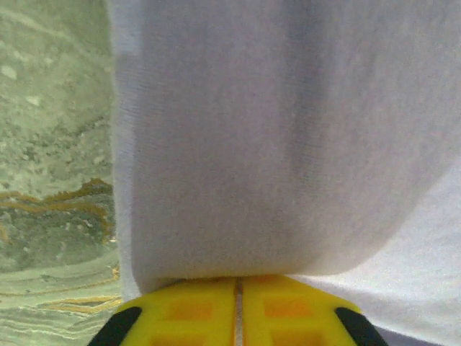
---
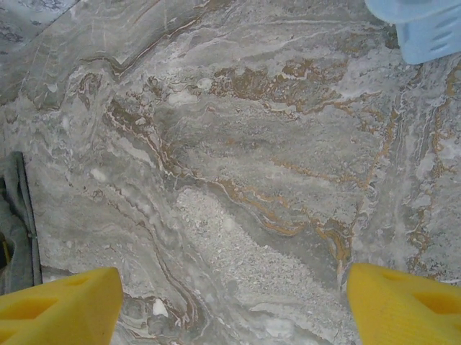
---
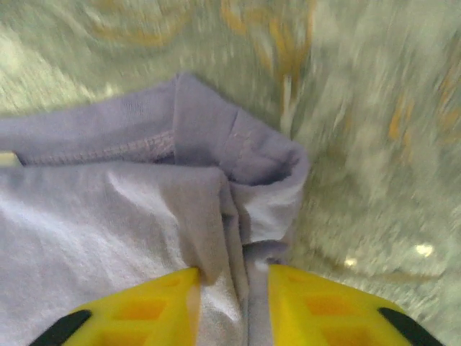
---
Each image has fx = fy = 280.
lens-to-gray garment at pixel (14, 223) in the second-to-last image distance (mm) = 424
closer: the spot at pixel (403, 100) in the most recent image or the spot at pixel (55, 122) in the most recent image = spot at pixel (403, 100) in the most recent image
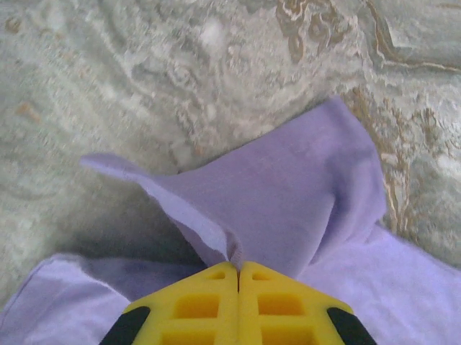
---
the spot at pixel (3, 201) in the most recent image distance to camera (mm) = 164
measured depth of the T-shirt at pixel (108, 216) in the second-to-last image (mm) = 93
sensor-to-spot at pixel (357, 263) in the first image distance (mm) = 113
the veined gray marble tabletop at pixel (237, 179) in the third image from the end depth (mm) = 249
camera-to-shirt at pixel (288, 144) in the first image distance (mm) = 84
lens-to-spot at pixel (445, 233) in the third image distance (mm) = 86
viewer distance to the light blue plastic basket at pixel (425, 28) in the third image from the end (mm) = 130
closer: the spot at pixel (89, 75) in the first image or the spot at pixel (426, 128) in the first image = spot at pixel (89, 75) in the first image
